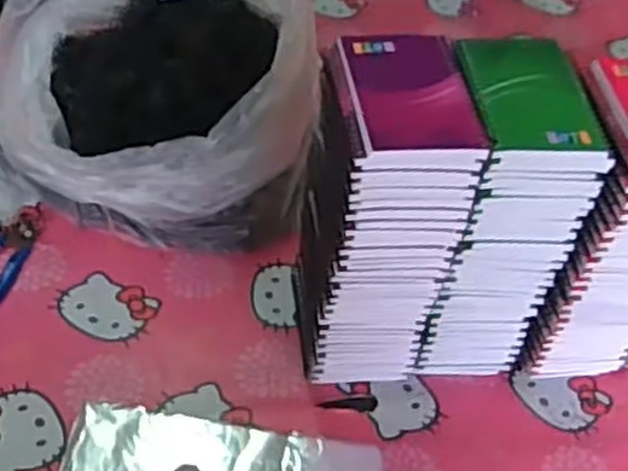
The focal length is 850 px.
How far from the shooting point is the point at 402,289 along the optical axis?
672 millimetres

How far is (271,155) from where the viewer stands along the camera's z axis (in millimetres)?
828

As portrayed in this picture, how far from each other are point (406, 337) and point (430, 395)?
0.072 meters

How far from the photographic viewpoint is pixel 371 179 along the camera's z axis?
1.889 ft

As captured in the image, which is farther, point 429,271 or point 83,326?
point 83,326

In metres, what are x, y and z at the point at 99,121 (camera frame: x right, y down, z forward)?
(-0.204, -0.107, 0.805)

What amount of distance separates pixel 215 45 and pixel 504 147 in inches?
13.96

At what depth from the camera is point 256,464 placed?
27.09 inches

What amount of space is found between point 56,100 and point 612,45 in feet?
2.552

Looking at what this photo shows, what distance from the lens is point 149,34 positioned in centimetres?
78.8

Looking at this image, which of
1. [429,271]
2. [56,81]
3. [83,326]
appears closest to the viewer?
[429,271]

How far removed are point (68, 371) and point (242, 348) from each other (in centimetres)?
15.6

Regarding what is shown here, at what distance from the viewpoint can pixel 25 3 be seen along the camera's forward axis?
89.5 cm

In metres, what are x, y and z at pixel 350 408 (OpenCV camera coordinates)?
(0.032, 0.153, 0.738)

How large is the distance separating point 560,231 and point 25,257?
1.616ft

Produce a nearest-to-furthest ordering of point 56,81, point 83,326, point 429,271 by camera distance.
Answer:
point 429,271, point 83,326, point 56,81

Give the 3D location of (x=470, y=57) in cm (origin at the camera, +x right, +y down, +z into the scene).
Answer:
(11.6, -13.2, 65.3)

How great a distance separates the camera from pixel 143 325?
77.5 centimetres

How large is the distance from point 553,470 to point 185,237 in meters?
0.403

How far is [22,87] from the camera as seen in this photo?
31.63 inches

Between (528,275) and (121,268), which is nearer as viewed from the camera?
(528,275)

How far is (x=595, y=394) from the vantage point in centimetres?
78.5
